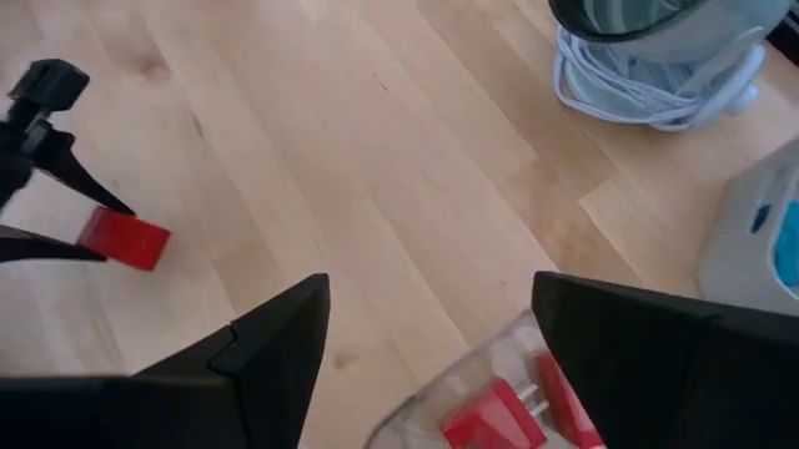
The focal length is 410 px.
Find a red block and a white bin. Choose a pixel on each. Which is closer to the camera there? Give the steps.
Red block: pixel (117, 236), depth ≈ 31.5 cm
White bin: pixel (737, 275), depth ≈ 26.8 cm
Depths: 26.8 < 31.5
Closer to the camera: white bin
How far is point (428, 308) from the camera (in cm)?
31.9
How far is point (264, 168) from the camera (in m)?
0.359
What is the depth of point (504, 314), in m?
0.315
